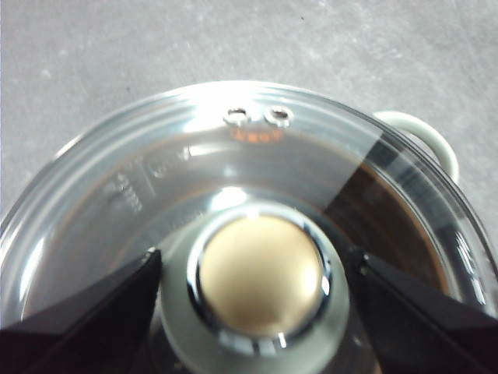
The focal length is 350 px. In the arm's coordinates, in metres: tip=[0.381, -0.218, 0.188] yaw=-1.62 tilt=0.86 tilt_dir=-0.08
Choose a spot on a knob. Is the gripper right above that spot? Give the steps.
Knob: at (259, 273)
Where the gripper would land: (254, 259)
Gap right in the picture ≈ 0.001 m
Gap up in the picture ≈ -0.011 m
Picture right, in the arm's axes = (cos(yaw), sin(yaw)) = (cos(-1.62), sin(-1.62)) = (-0.049, -0.999)
Picture up, in the arm's axes = (-sin(yaw), cos(yaw)) = (0.999, -0.049)
Move = gap right × picture right + gap up × picture up = 0.001 × (-0.049, -0.999) + (-0.011) × (0.999, -0.049) = (-0.011, 0.000) m
Goal = tip + move = (0.381, -0.218) + (-0.011, 0.000) = (0.370, -0.218) m
Distance to move = √((-0.011)² + 0.000²) = 0.011 m
Lined up (within 0.02 m)? 0.011 < 0.02, so yes
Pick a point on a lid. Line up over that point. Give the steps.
Lid: at (194, 155)
Where the gripper would land: (254, 259)
Gap right in the picture ≈ -0.034 m
Gap up in the picture ≈ 0.074 m
Picture right, in the arm's axes = (cos(yaw), sin(yaw)) = (cos(-1.62), sin(-1.62)) = (-0.049, -0.999)
Picture up, in the arm's axes = (-sin(yaw), cos(yaw)) = (0.999, -0.049)
Move = gap right × picture right + gap up × picture up = -0.034 × (-0.049, -0.999) + 0.074 × (0.999, -0.049) = (0.076, 0.030) m
Goal = tip + move = (0.381, -0.218) + (0.076, 0.030) = (0.457, -0.188) m
Distance to move = √(0.076² + 0.030²) = 0.082 m
Lined up before moving (within 0.02 m)? 0.082 ≥ 0.02, so no
